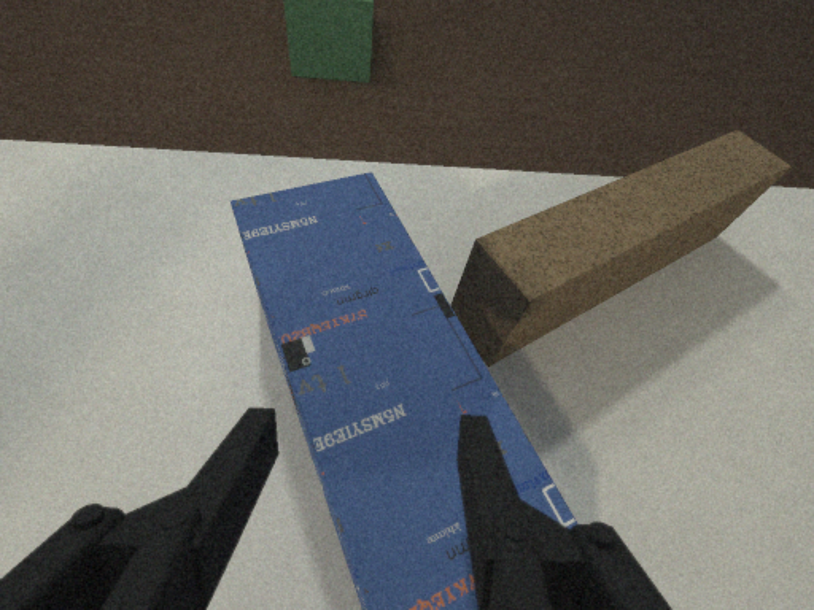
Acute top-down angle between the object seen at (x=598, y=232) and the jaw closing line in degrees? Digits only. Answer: 34
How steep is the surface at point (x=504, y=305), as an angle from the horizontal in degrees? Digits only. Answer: 90
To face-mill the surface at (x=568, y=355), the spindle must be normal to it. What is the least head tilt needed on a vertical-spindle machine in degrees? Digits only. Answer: 0
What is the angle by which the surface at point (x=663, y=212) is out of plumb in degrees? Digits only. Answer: 90
